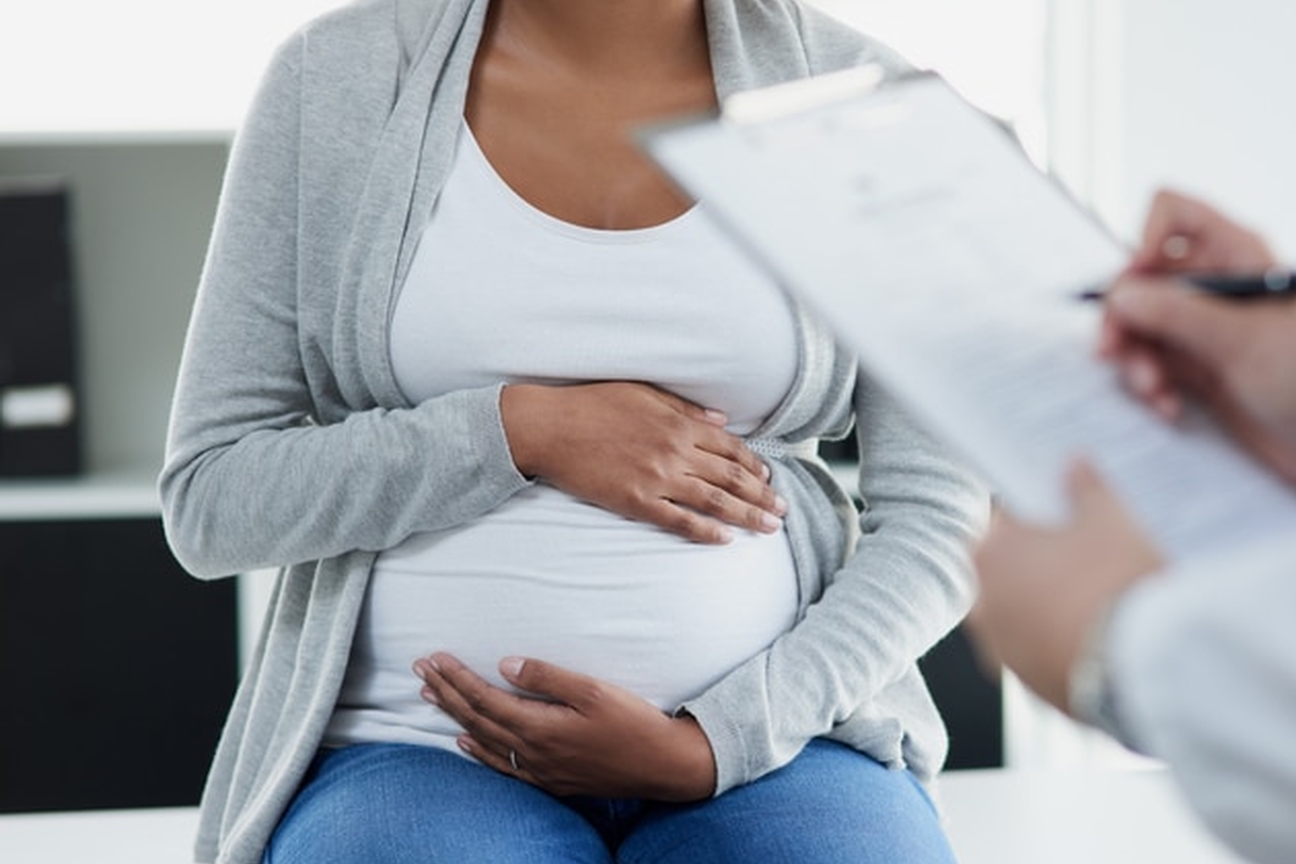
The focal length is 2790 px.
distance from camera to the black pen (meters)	1.153
